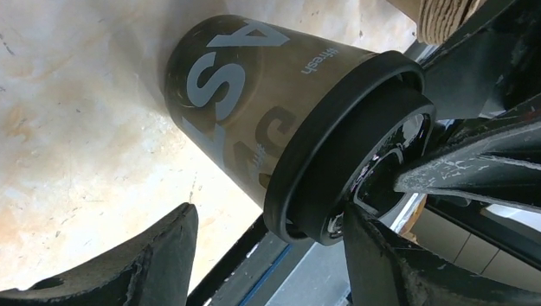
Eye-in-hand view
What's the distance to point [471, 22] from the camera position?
0.173 m
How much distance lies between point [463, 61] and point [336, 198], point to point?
0.105 m
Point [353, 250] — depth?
0.125 m
